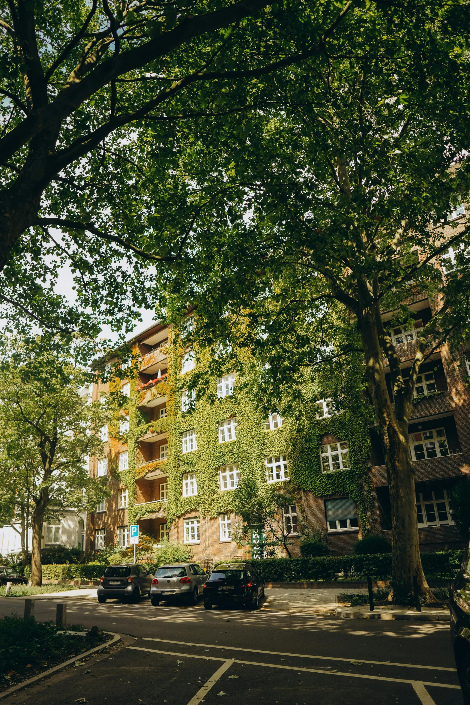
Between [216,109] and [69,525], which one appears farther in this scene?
[69,525]

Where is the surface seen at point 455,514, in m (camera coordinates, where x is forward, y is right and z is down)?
(21.03, 9.47, 6.97)

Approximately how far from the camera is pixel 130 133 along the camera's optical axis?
13.4m

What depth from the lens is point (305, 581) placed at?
2114 centimetres

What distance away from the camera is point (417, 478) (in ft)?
75.7

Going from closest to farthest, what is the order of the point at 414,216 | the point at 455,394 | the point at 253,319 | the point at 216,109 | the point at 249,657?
the point at 249,657 → the point at 216,109 → the point at 414,216 → the point at 253,319 → the point at 455,394

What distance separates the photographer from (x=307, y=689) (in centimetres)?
585

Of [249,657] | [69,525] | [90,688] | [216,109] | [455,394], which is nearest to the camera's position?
[90,688]

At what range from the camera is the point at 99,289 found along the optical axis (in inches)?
549

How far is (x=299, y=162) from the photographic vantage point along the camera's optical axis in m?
13.6

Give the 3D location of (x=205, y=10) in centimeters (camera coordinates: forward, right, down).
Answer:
(1015, -62, -707)

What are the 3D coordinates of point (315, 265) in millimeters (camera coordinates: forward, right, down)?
(14711, 2412, -2614)

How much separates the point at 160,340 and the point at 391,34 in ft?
110

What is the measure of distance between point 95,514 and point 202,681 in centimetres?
3948

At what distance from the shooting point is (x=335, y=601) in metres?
15.1

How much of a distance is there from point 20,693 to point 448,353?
21.9m

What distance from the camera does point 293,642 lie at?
29.3 ft

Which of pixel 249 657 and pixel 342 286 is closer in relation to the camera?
pixel 249 657

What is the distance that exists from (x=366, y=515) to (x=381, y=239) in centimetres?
1315

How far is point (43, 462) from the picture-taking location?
2947 centimetres

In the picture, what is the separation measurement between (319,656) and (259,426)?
21737 mm

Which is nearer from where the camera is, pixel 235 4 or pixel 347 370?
pixel 235 4

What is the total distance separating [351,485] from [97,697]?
67.1 ft
